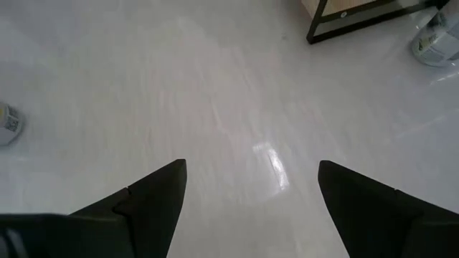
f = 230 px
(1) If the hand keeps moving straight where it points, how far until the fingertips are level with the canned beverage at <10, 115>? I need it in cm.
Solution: Depth-wise, along the approach, the canned beverage at <10, 115> lies in front of the fingers by 16.1 cm.
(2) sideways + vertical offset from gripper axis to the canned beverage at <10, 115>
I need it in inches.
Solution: The sideways and vertical offset from the gripper's axis to the canned beverage at <10, 115> is 10.7 in to the left and 0.9 in down.
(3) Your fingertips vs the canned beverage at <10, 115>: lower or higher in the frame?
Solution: In the frame, the fingertips appear lower than the canned beverage at <10, 115>.
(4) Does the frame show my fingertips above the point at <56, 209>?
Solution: Yes.
